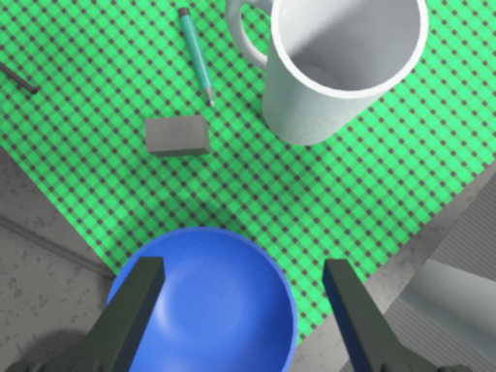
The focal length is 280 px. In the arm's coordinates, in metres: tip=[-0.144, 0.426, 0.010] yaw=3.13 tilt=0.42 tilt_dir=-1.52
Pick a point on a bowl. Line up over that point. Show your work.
Bowl: at (215, 306)
Where the gripper would land: (247, 239)
Offset right in the image ≈ -0.024 m
Offset up in the image ≈ -0.058 m
Image right, in the arm's axes = (cos(yaw), sin(yaw)) = (cos(3.13), sin(3.13)) = (-1.000, 0.012)
Image up, in the arm's axes = (-sin(yaw), cos(yaw)) = (-0.012, -1.000)
Move = offset right × image right + offset up × image up = -0.024 × (-1.000, 0.012) + (-0.058) × (-0.012, -1.000) = (0.025, 0.058) m
Target = tip + move = (-0.144, 0.426) + (0.025, 0.058) = (-0.119, 0.484) m
Length of the move = √(0.025² + 0.058²) = 0.063 m
Lined up before the move (within 0.02 m)? 0.063 ≥ 0.02, so no
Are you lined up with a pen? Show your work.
Pen: at (196, 52)
Where the gripper would land: (247, 239)
Offset right in the image ≈ -0.045 m
Offset up in the image ≈ 0.146 m
Image right, in the arm's axes = (cos(yaw), sin(yaw)) = (cos(3.13), sin(3.13)) = (-1.000, 0.012)
Image up, in the arm's axes = (-sin(yaw), cos(yaw)) = (-0.012, -1.000)
Move = offset right × image right + offset up × image up = -0.045 × (-1.000, 0.012) + 0.146 × (-0.012, -1.000) = (0.043, -0.147) m
Target = tip + move = (-0.144, 0.426) + (0.043, -0.147) = (-0.101, 0.279) m
Length of the move = √(0.043² + (-0.147)²) = 0.153 m
Lined up (within 0.02 m)? 0.153 ≥ 0.02, so no
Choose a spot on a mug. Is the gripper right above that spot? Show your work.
Mug: at (329, 59)
Where the gripper would land: (247, 239)
Offset right in the image ≈ 0.060 m
Offset up in the image ≈ 0.136 m
Image right, in the arm's axes = (cos(yaw), sin(yaw)) = (cos(3.13), sin(3.13)) = (-1.000, 0.012)
Image up, in the arm's axes = (-sin(yaw), cos(yaw)) = (-0.012, -1.000)
Move = offset right × image right + offset up × image up = 0.060 × (-1.000, 0.012) + 0.136 × (-0.012, -1.000) = (-0.062, -0.135) m
Target = tip + move = (-0.144, 0.426) + (-0.062, -0.135) = (-0.206, 0.291) m
Length of the move = √((-0.062)² + (-0.135)²) = 0.149 m
Lined up (within 0.02 m)? 0.149 ≥ 0.02, so no
